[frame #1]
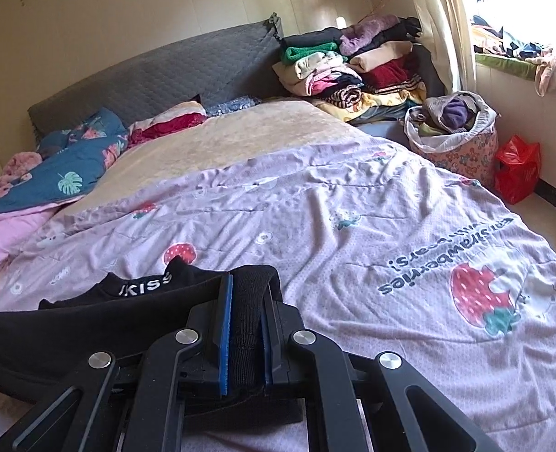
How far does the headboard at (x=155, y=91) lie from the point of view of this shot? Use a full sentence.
From the viewpoint of this photo, the headboard at (x=155, y=91) is 171.3 cm away.

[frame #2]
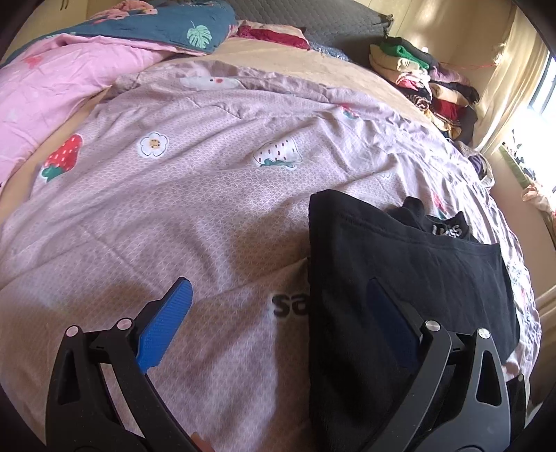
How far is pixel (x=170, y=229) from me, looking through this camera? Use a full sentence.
The distance from the camera to pixel (x=170, y=229) comes out to 14.9 cm.

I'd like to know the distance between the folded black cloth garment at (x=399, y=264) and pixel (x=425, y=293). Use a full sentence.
The actual distance between the folded black cloth garment at (x=399, y=264) and pixel (x=425, y=293) is close to 4.1 cm.

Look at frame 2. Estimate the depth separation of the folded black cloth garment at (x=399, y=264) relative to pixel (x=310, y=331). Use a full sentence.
Taking pixel (x=310, y=331) as the reference, the folded black cloth garment at (x=399, y=264) is farther away by 3.8 cm.

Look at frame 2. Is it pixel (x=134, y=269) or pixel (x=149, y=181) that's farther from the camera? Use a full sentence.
In terms of distance to the camera, between pixel (x=134, y=269) and pixel (x=149, y=181) the larger belongs to pixel (x=149, y=181).

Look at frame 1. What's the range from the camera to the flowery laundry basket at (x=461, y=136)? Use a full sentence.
The depth of the flowery laundry basket at (x=461, y=136) is 111.2 cm.

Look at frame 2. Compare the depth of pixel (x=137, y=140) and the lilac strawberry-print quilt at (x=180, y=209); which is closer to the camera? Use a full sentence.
Looking at pixel (x=137, y=140) and the lilac strawberry-print quilt at (x=180, y=209), what sits nearer the lens is the lilac strawberry-print quilt at (x=180, y=209).

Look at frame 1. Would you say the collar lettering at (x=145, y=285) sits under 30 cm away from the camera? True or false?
False

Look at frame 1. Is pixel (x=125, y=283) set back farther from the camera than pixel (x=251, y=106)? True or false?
False

